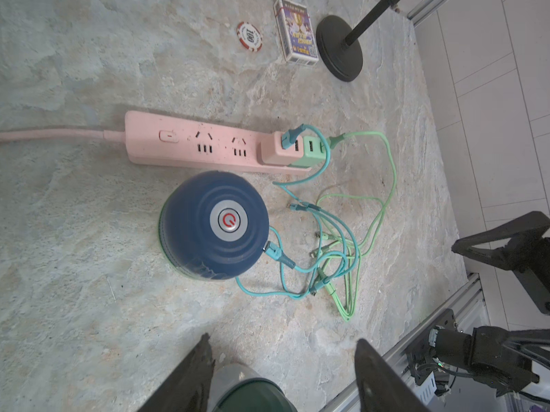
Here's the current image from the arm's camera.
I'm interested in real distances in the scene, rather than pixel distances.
Operator: What is the Euclidean distance between pixel (49, 139) and pixel (149, 187)?
Robot: 86 mm
Operator: how far between pixel (206, 165) and pixel (19, 286)
Robot: 182 mm
Operator: what depth is pixel (49, 139) at
Robot: 217 mm
Operator: Please report the distance between the lens and pixel (252, 163).
Robot: 288 mm
Operator: Distance, pixel (376, 84) to pixel (252, 163)?
Robot: 394 mm
Operator: Let me know the depth of pixel (376, 84).
Robot: 513 mm
